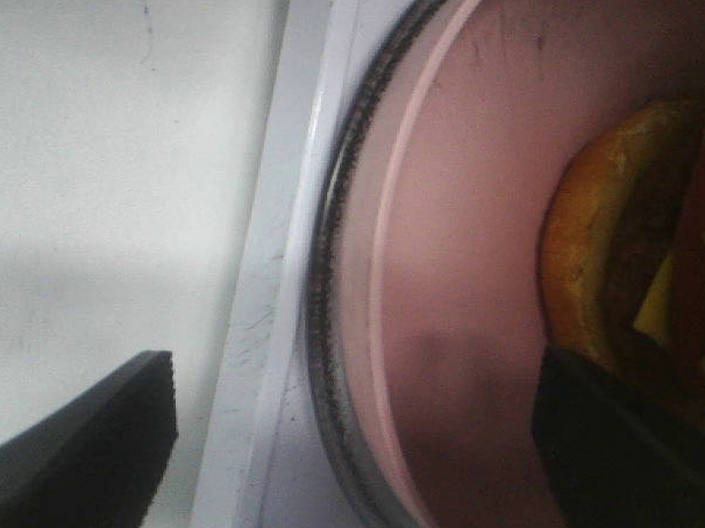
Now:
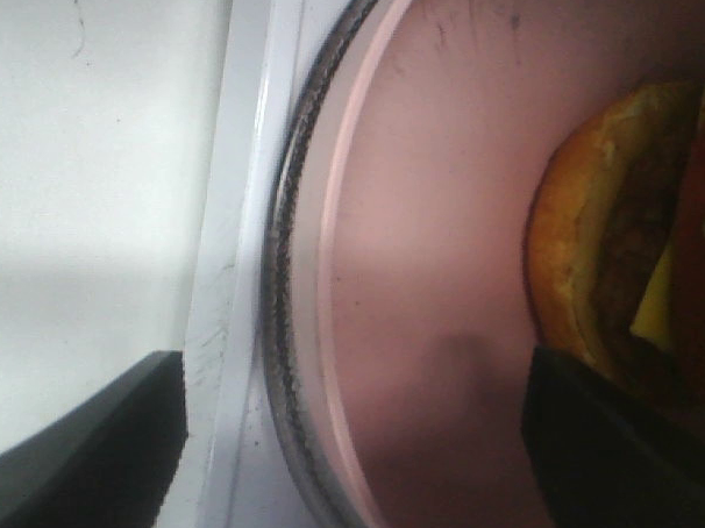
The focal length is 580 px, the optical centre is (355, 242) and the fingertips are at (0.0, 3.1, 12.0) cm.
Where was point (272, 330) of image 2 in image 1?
[314, 315]
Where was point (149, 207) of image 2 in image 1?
[200, 202]
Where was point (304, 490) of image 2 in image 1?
[336, 460]
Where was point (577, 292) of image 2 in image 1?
[586, 291]
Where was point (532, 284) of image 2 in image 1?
[544, 284]
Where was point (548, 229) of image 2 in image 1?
[562, 233]
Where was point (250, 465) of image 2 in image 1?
[287, 437]
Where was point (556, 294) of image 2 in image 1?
[566, 292]
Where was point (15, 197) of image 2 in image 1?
[83, 190]
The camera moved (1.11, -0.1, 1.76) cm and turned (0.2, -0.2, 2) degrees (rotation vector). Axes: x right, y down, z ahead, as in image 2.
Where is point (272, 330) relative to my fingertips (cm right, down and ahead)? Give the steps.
Same point in image 1: (314, 315)
Lens distortion: small
With the camera's turn undone = (314, 315) rotated by (-0.2, 0.2, -2) degrees = (319, 318)
Parallax in x = 319 - 272 = 47 px
Pixels from centre = 319 - 355 = -36 px
Depth = (focal length * move right - pixels from centre * move ahead) / parallax = (580 * 1.11 - (-36) * 1.76) / 47 = (643.8 - (-63.36)) / 47 = 707.16 / 47 = 15.0 cm
Right of the camera = (x - centre x) * depth / focal length = (272 - 355) * 15.0 / 580 = -2.1 cm
Down from the camera = (y - centre y) * depth / focal length = (330 - 242) * 15.0 / 580 = 2.3 cm
From the fingertips = (right, down, depth) - fingertips = (-2.1, 2.3, 15.0) - (0.0, 3.1, 12.0) = (-2.1, -0.8, 3.0) cm
Would closing now pinch that exact spot? no
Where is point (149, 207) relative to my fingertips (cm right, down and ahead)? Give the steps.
Same point in image 1: (200, 202)
Lens distortion: small
With the camera's turn undone = (200, 202) rotated by (-0.2, 0.2, -2) degrees = (201, 209)
Parallax in x = 201 - 149 = 52 px
Pixels from centre = 201 - 355 = -154 px
Depth = (focal length * move right - pixels from centre * move ahead) / parallax = (580 * 1.11 - (-154) * 1.76) / 52 = (643.8 - (-271.04)) / 52 = 914.84 / 52 = 17.6 cm
Right of the camera = (x - centre x) * depth / focal length = (149 - 355) * 17.6 / 580 = -6.3 cm
Down from the camera = (y - centre y) * depth / focal length = (207 - 242) * 17.6 / 580 = -1.1 cm
From the fingertips = (right, down, depth) - fingertips = (-6.3, -1.1, 17.6) - (0.0, 3.1, 12.0) = (-6.3, -4.2, 5.6) cm
Would closing now pinch that exact spot? no
